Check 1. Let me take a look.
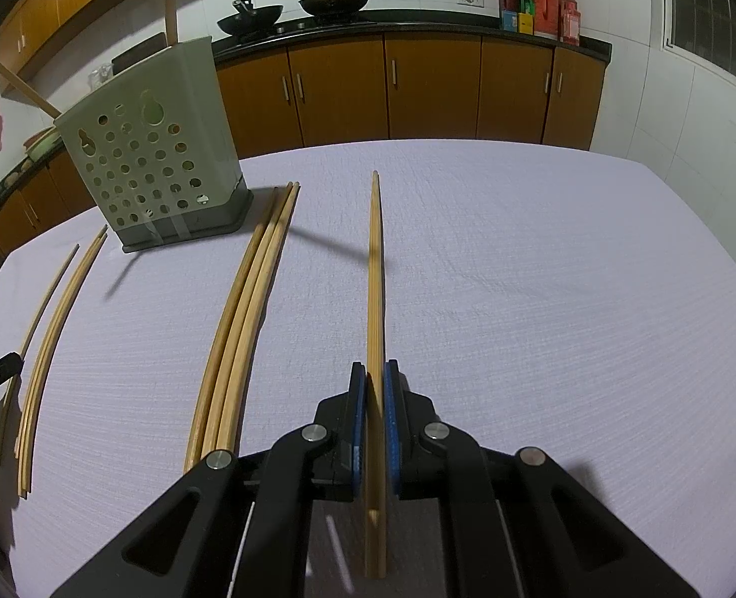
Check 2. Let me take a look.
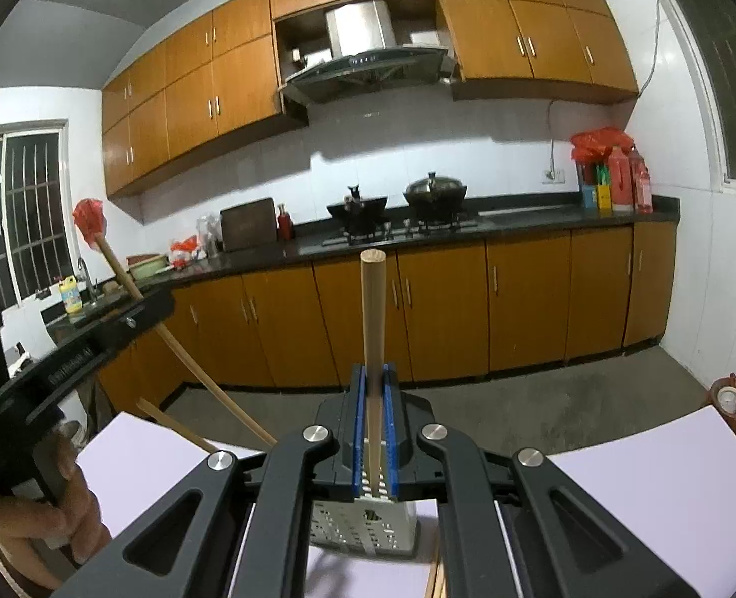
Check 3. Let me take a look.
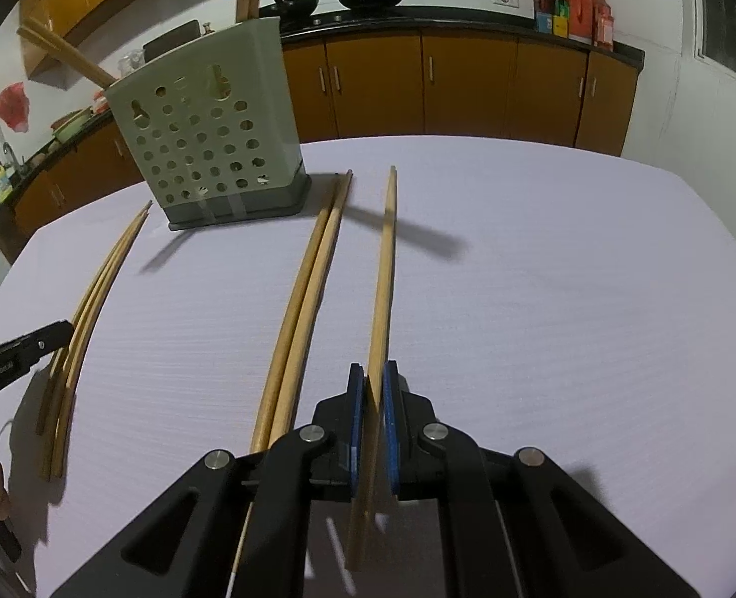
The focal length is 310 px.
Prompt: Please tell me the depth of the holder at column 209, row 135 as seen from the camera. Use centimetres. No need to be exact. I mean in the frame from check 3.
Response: About 17 centimetres.

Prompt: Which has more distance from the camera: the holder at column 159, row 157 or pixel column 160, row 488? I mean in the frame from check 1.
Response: The holder at column 159, row 157.

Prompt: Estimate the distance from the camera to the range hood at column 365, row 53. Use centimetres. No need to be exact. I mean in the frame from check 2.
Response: About 110 centimetres.

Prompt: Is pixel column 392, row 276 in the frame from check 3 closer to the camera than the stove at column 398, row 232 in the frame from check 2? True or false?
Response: True.

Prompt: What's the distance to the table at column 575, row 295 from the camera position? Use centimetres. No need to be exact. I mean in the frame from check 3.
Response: About 15 centimetres.

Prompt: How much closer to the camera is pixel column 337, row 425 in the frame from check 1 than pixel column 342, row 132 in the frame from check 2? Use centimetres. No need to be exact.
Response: 160 centimetres.

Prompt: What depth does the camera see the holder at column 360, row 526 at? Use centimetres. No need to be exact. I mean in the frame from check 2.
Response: About 23 centimetres.

